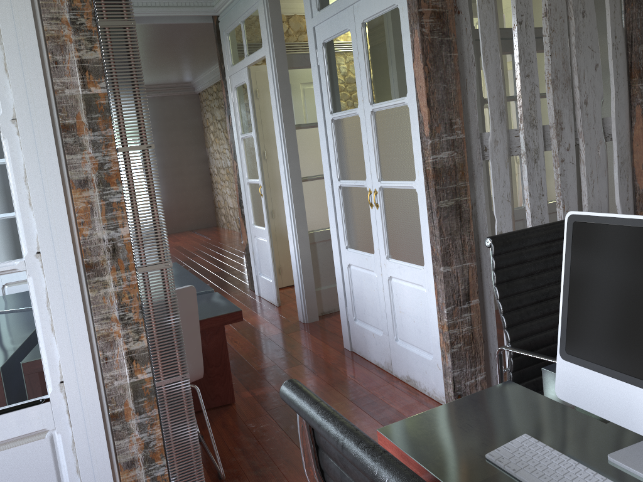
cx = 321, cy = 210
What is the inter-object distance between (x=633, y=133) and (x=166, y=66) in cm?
782

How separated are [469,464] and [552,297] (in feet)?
3.61

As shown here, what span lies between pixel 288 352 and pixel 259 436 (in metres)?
1.14

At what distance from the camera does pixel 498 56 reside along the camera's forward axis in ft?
7.87

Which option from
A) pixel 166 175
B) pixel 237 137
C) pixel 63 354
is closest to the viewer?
pixel 63 354

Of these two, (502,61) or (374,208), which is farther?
(374,208)

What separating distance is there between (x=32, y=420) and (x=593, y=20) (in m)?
2.84

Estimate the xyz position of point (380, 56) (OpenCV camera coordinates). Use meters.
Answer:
(0.32, -0.82, 2.96)

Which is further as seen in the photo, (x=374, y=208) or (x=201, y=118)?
(x=201, y=118)

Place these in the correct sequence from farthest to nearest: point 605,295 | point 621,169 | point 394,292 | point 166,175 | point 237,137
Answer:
point 166,175 → point 237,137 → point 394,292 → point 621,169 → point 605,295

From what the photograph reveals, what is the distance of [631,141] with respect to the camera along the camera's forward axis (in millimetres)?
2812

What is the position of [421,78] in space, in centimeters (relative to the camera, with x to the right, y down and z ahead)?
(39, -52, 221)

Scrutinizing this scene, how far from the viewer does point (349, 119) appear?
133 inches

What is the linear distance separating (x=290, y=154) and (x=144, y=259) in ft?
8.73

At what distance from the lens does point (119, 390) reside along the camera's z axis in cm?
185

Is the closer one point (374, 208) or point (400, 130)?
point (400, 130)

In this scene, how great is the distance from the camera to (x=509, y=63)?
19.5 ft

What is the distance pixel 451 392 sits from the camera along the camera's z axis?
235 centimetres

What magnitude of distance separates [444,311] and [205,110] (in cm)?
967

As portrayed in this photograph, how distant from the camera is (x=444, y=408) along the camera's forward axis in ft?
4.58

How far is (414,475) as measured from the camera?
66 cm

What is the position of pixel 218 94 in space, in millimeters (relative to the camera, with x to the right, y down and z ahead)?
(-1872, -2107, 10139)

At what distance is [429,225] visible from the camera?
7.57ft
